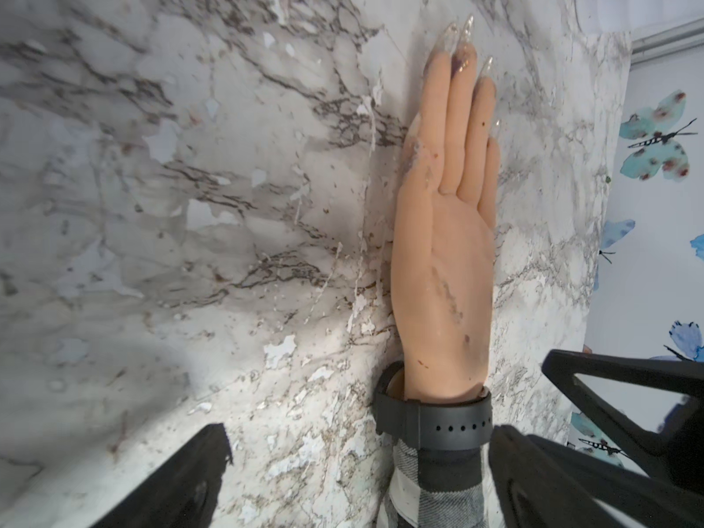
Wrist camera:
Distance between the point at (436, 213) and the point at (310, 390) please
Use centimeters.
About 10.6 centimeters

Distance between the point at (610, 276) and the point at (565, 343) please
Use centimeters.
About 22.7 centimeters

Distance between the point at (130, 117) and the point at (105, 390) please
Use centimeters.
About 7.9 centimeters

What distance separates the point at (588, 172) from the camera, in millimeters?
About 443 millimeters

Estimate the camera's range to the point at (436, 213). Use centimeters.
About 15.6 centimeters

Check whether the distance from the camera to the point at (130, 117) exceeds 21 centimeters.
No

